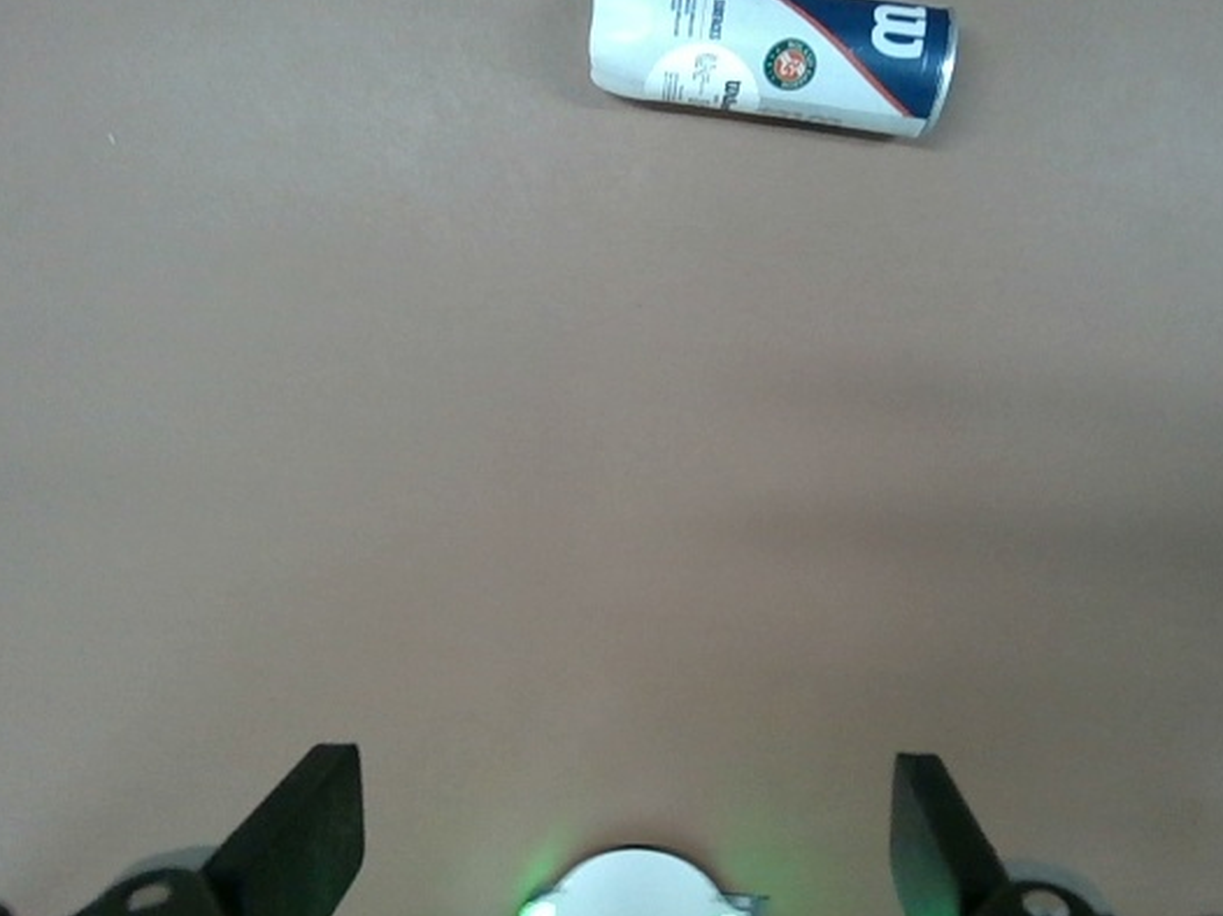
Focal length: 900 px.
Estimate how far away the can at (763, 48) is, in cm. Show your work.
True span: about 21.0 cm
Opposite edges: (592, 24), (950, 76)
Span in the image = sqrt((950 - 592)^2 + (76 - 24)^2) = 362 px
Distance from the camera = focal length * true span / span in the image = 900 * 21.0 / 362 = 52.2 cm
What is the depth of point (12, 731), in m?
0.71
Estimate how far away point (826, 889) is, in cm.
75.2
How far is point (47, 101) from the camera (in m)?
0.59
